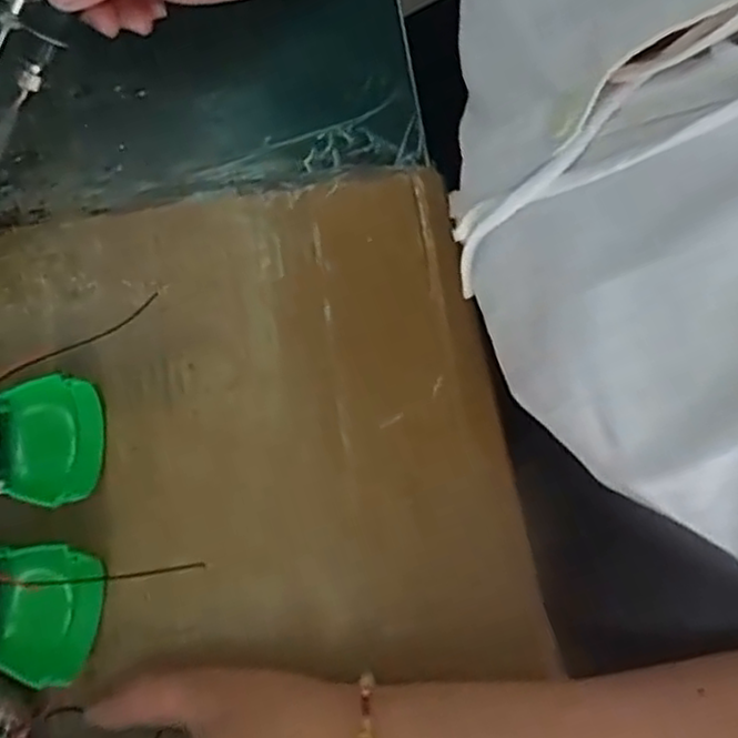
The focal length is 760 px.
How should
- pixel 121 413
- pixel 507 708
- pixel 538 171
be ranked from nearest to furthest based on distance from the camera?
1. pixel 538 171
2. pixel 507 708
3. pixel 121 413

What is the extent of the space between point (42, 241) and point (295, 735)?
227 mm

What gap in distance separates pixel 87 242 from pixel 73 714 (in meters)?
0.20

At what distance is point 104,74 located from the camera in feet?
1.12

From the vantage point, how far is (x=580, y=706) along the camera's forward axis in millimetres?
296

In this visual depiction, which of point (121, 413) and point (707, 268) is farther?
point (121, 413)

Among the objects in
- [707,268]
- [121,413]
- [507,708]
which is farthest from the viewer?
[121,413]

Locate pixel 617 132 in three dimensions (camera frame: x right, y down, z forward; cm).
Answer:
(6.7, -6.5, 21.1)

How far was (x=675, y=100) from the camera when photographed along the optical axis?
19.9cm

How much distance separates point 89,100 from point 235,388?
0.16 metres

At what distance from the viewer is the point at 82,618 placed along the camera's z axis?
311 mm

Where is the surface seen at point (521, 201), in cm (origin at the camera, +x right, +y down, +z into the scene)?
(4.6, -5.3, 23.9)

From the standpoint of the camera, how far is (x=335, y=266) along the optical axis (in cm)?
34.9

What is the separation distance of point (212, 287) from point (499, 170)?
0.15 metres

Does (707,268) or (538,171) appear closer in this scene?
(707,268)

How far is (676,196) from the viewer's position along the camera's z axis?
0.656 feet

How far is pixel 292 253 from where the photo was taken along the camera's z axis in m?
0.35

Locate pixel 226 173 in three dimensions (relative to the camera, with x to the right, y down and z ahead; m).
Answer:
(-0.068, -0.094, 0.350)

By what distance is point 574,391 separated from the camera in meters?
0.25

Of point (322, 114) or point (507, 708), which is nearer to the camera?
point (507, 708)

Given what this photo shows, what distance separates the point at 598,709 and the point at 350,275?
18.7cm

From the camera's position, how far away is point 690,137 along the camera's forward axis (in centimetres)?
19.2

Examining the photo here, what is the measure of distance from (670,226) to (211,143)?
0.733 feet
